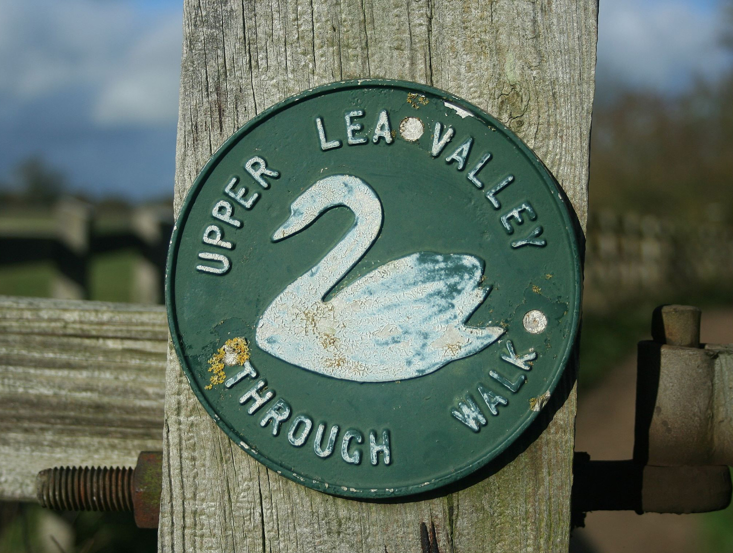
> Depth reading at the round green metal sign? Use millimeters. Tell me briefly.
The camera is 324 millimeters from the round green metal sign.
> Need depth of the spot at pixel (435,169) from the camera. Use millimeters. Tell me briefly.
Looks like 324 millimeters.
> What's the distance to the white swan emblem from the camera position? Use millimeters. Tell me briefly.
Roughly 323 millimeters from the viewpoint.
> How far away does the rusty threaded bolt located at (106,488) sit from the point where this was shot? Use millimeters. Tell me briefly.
The rusty threaded bolt located at (106,488) sits about 354 millimeters away.
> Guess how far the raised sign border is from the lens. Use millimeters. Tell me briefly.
322 millimeters or so.
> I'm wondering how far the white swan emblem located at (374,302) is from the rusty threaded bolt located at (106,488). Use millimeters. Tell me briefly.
They're about 132 millimeters apart.
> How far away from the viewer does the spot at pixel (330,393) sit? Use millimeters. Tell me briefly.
It's roughly 325 millimeters from the lens.
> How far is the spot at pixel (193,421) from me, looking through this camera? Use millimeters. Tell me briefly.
Its depth is about 337 millimeters.
